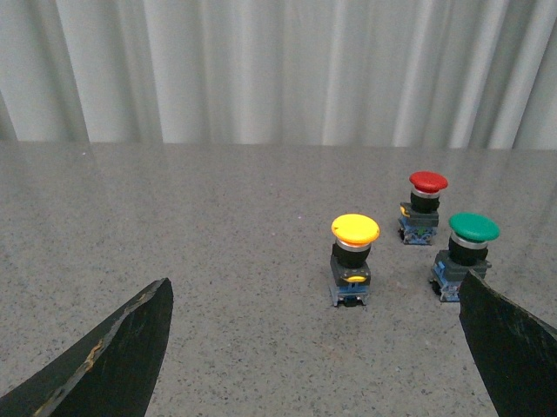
Query: From this vantage point, how far off is the yellow button at [356, 230]? Tell me briefly.
Result: 280 mm from the camera.
Query: Camera distance of the surface at [475, 286]? Tell me briefly.
Result: Roughly 92 mm.
Query: how far apart the surface at [475, 286] and the surface at [238, 360]
Tell me briefly.
Result: Roughly 205 mm.
Query: How much distance separates the camera from the surface at [231, 397]? Tell me briefly.
Result: Looks like 232 mm.
Query: I'd like to know the distance between the yellow button at [356, 230] and the surface at [148, 400]. Tell me briefly.
Result: About 218 mm, straight-line.
Query: How far does the camera sit from the surface at [54, 349]? Answer in a sentence.
Result: I'd estimate 263 mm.
